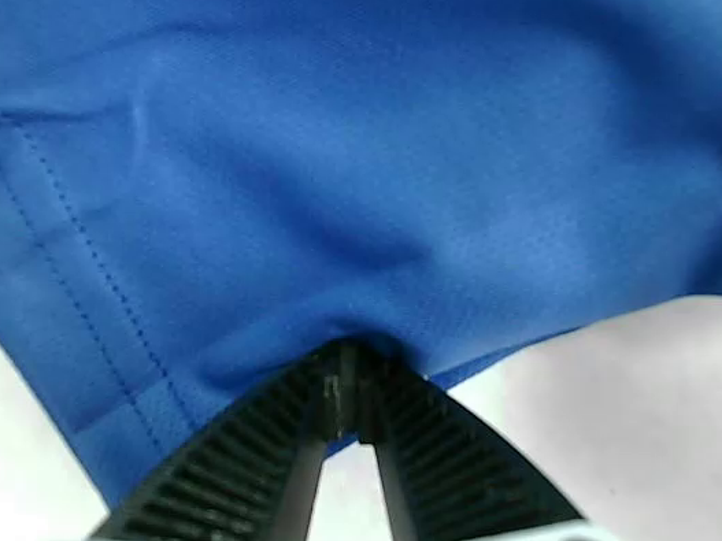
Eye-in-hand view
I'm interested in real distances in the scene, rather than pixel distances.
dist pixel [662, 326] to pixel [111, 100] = 12.0 centimeters
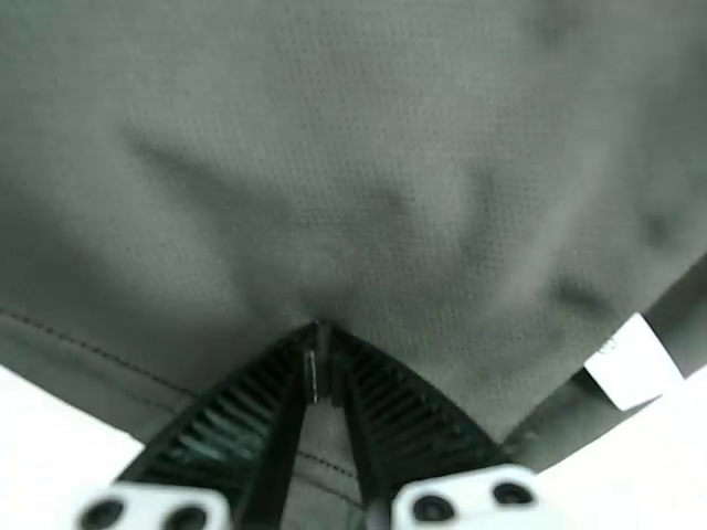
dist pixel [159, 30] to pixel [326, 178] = 4.6 centimeters
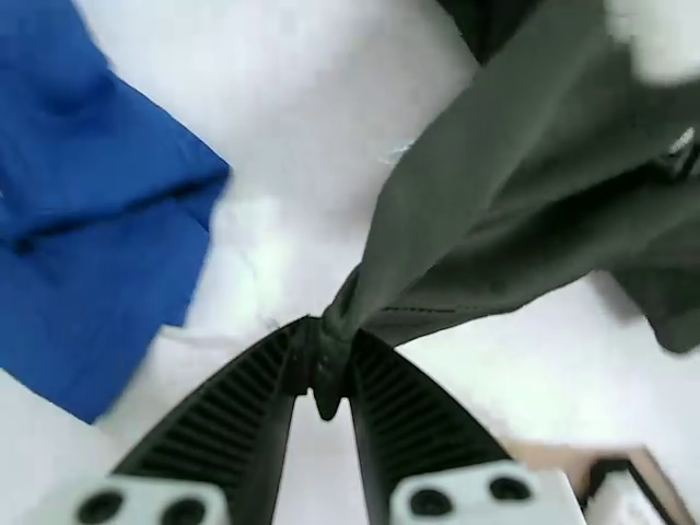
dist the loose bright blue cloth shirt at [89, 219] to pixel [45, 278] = 3.3 centimeters
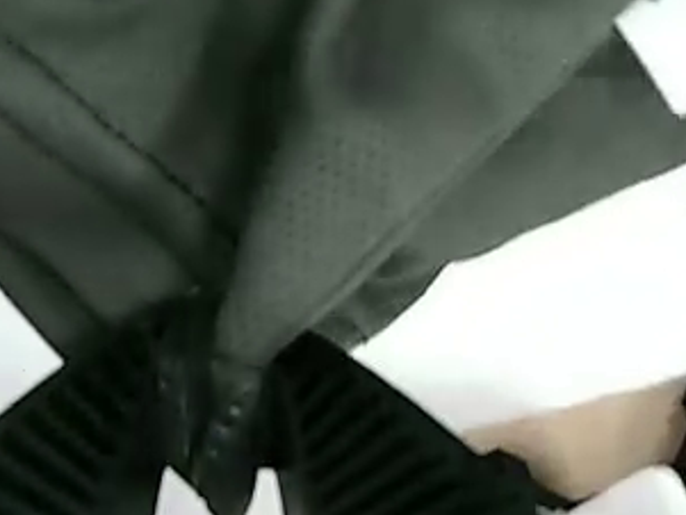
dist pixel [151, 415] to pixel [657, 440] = 14.3 centimeters
